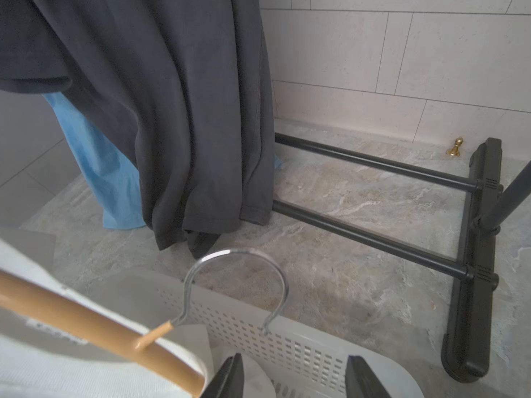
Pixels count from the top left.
Question: Compute the lateral displacement of the white cloth located at [35, 381] from the center of the fingertips. Answer in cm.
Answer: 13.0 cm to the left

Question: Quick one: depth of the white cloth located at [35, 381]? Answer in cm.
Answer: 12.2 cm

Question: How much up or down, in tool terms, separates the jaws' aim from the white cloth located at [35, 381]? Answer in cm.
Answer: 3.0 cm down

